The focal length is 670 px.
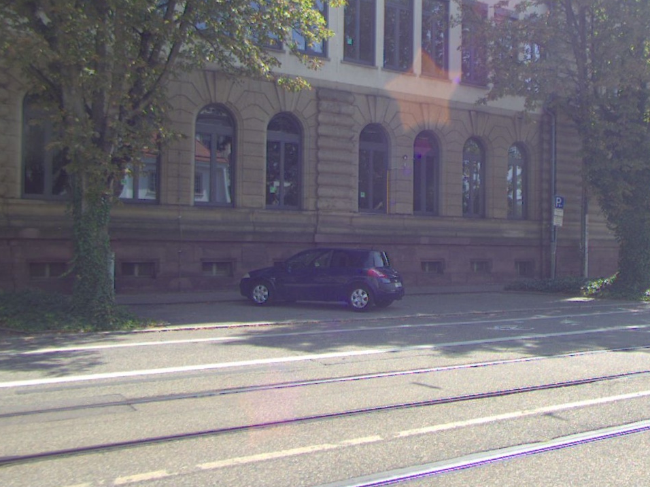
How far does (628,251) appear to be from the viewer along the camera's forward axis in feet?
66.5

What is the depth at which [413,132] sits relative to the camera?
26.6m

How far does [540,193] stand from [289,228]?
11.2 m

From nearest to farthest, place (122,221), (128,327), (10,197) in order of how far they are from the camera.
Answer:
(128,327) → (10,197) → (122,221)

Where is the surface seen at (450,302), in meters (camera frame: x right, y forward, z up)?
(3.13, 16.46, -1.41)

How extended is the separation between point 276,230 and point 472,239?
796 cm

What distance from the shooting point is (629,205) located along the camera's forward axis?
66.6 feet

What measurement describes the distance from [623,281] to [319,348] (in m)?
14.2

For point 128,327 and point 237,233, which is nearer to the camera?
point 128,327

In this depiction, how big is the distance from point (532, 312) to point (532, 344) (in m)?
4.97

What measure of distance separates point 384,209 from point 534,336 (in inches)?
498

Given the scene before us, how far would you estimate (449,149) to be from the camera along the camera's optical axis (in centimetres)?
2410

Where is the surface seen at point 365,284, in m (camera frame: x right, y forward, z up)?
(0.96, 15.57, -0.93)

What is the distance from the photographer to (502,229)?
82.9ft

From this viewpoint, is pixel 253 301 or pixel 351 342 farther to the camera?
pixel 253 301

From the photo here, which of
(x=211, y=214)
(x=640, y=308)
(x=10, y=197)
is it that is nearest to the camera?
(x=640, y=308)

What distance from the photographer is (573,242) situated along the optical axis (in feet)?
87.0

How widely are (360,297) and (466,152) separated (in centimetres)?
1149

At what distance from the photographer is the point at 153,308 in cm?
1455

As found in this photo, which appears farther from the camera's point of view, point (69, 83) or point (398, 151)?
point (398, 151)

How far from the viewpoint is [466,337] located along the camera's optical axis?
1024cm

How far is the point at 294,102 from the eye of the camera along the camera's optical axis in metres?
21.2

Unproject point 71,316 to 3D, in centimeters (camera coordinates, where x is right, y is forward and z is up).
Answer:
(-445, 1224, -124)
